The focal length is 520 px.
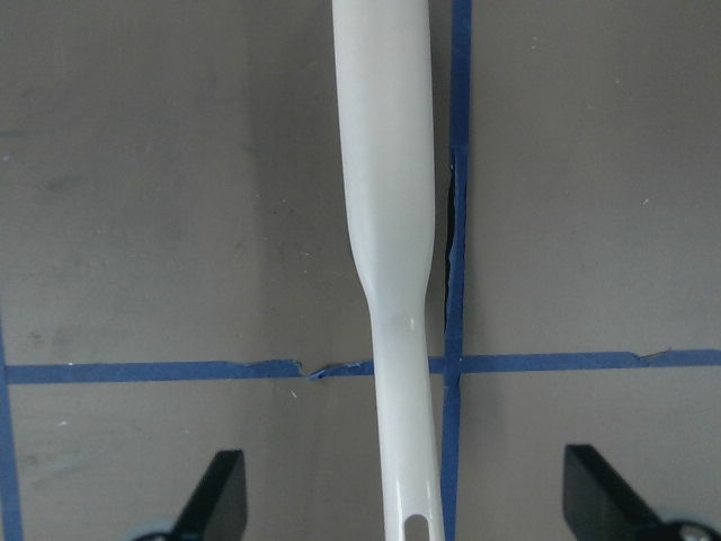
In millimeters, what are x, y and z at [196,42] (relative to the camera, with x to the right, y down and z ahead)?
(-82, -108, 251)

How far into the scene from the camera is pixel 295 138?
0.860ft

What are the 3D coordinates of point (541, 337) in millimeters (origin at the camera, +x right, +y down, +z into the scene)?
(97, 39, 290)

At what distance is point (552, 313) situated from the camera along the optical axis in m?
0.289

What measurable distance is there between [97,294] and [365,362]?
0.143m

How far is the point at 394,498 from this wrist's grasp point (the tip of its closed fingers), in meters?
0.062

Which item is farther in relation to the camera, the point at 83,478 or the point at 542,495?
the point at 542,495

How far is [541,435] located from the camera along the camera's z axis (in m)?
0.299

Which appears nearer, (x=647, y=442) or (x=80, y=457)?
(x=80, y=457)

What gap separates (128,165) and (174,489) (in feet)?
0.573

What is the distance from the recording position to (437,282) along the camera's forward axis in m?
0.278

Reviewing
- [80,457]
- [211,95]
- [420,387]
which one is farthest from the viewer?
[80,457]

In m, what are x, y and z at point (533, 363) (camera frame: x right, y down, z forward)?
(0.093, 0.054, 0.292)

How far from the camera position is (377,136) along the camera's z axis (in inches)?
8.28

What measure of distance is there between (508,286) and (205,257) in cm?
16.1

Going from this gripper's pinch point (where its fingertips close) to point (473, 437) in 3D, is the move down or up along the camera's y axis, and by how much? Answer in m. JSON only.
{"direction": "down", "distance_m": 0.037}

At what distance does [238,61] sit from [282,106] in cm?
2.9

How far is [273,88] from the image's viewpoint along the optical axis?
0.257 meters

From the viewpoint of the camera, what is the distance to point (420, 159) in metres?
0.216

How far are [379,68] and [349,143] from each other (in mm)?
31

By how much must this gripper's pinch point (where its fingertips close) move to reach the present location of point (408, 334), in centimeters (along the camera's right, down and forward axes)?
(0.7, -3.2, 6.0)

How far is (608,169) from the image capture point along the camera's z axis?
10.97 inches

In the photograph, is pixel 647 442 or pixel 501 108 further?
pixel 647 442

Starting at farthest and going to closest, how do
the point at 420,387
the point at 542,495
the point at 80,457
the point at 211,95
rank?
the point at 542,495 > the point at 80,457 > the point at 211,95 > the point at 420,387

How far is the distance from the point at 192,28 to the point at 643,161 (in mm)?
242

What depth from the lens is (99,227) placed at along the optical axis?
0.852ft

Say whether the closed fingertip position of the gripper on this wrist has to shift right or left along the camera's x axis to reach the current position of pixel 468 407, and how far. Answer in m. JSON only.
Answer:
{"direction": "right", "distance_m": 0.046}
